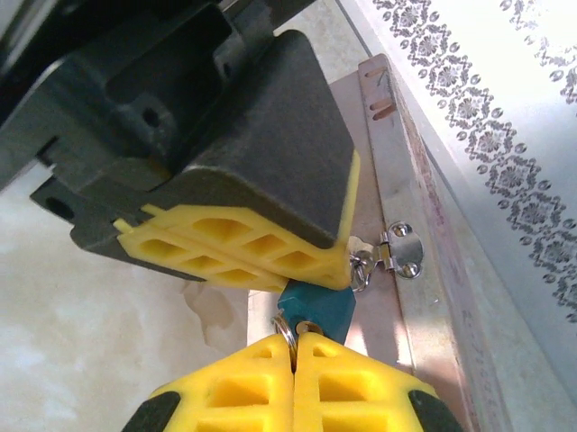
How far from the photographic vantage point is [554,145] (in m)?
0.466

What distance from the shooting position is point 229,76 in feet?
0.226

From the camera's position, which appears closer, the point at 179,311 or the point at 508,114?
the point at 179,311

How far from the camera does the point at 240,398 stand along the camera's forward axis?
7.3 centimetres

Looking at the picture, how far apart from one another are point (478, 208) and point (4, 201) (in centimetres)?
56.7

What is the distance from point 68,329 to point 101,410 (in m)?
0.043

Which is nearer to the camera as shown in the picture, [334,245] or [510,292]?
[334,245]

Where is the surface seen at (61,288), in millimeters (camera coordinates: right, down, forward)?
(-118, 36, 182)

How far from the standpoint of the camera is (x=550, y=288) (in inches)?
19.50

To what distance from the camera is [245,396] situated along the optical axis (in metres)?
0.073

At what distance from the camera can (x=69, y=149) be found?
0.165 feet

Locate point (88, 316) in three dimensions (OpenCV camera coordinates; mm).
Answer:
(-105, 51, 184)

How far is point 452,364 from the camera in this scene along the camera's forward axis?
0.355 feet

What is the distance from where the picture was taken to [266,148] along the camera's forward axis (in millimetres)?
62

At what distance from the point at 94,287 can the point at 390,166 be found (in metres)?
0.166

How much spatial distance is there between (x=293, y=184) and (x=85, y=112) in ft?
0.114

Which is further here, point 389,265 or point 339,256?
point 389,265
